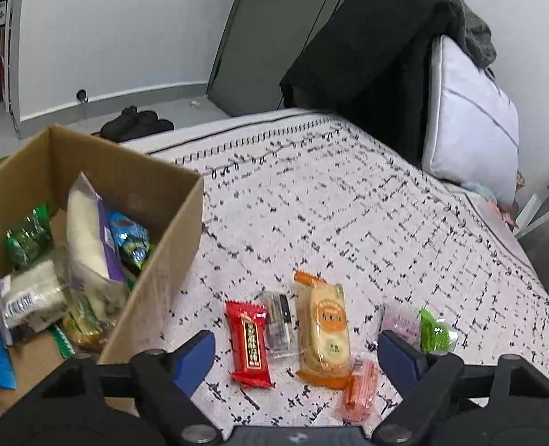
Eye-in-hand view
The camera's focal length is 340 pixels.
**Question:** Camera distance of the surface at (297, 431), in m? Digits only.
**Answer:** 0.058

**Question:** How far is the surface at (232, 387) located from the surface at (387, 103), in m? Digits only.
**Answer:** 0.515

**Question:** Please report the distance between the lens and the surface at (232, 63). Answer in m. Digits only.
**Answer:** 1.388

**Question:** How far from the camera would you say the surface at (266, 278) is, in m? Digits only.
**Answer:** 0.297

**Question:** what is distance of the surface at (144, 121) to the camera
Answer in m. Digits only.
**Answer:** 1.111

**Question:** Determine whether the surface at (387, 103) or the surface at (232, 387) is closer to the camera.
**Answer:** surface at (232, 387)

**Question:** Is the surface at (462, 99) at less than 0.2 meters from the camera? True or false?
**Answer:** false

